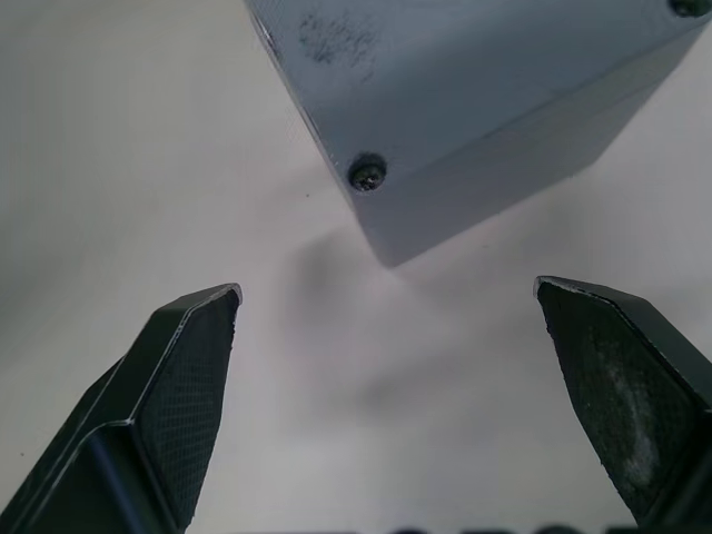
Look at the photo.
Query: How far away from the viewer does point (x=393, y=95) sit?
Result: 3.1 inches
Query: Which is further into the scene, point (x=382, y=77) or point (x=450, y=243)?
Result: point (x=450, y=243)
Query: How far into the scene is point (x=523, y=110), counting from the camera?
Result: 2.9 inches
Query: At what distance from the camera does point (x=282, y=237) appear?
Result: 5.6 inches
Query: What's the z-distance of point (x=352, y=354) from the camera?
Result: 5.0 inches
